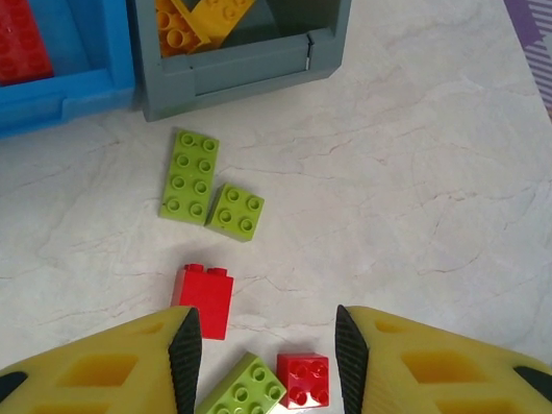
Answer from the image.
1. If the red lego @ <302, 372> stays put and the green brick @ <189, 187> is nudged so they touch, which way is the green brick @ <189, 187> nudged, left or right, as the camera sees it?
Right.
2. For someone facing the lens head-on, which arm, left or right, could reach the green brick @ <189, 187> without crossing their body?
Right.
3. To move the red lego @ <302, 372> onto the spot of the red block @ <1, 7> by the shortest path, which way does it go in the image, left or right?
Left.
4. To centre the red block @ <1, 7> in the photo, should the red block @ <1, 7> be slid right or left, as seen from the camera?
Right.
